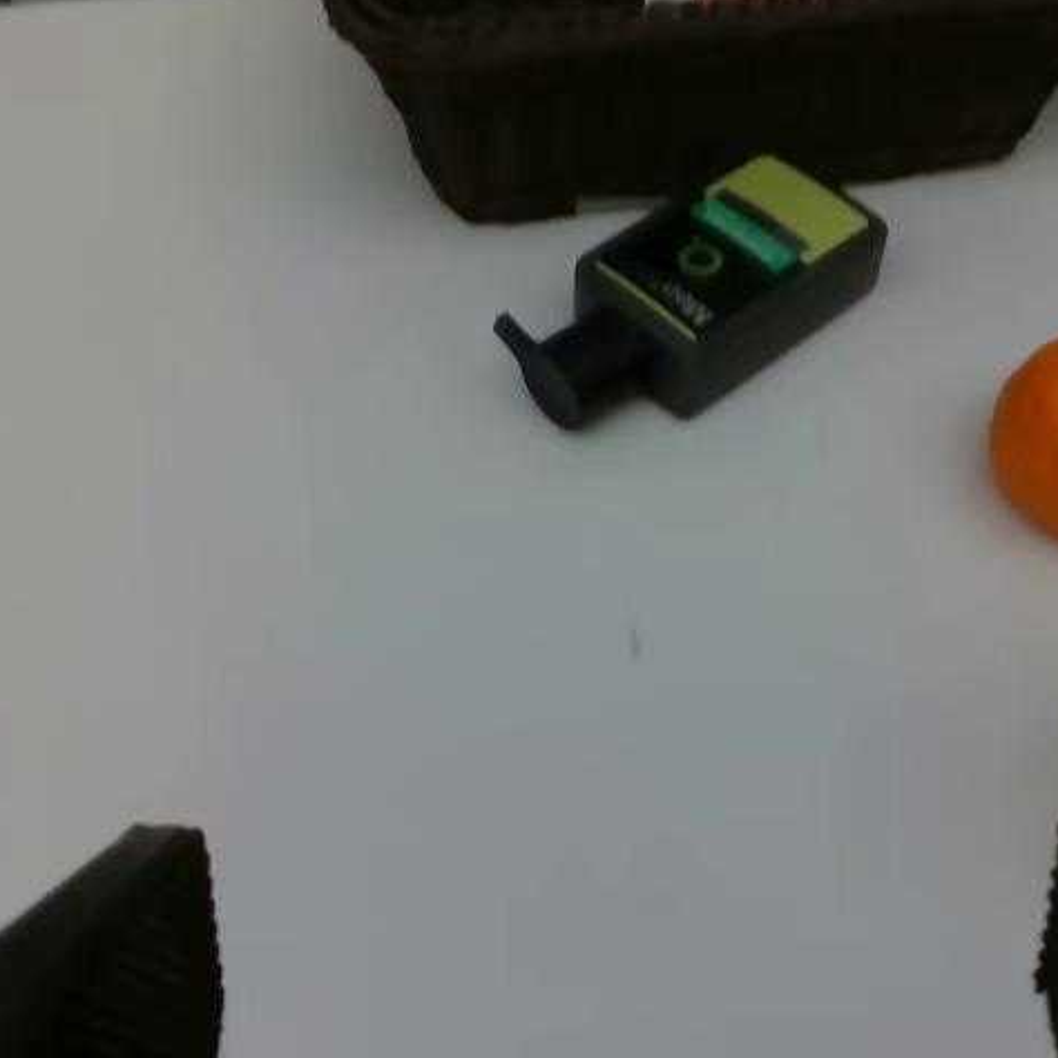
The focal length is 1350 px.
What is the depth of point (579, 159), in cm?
50.2
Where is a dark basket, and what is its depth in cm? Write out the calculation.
Position in the image: (545, 99)
Endpoints: (396, 103), (1043, 103)
Apparent size = 1043 − 396 = 647 px
Physical size ≈ 24.2 cm
Distance = focal length × physical size ÷ apparent size = 1350 × 24.2 ÷ 647 = 50.5 cm
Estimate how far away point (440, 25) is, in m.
0.444
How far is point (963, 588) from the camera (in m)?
0.426
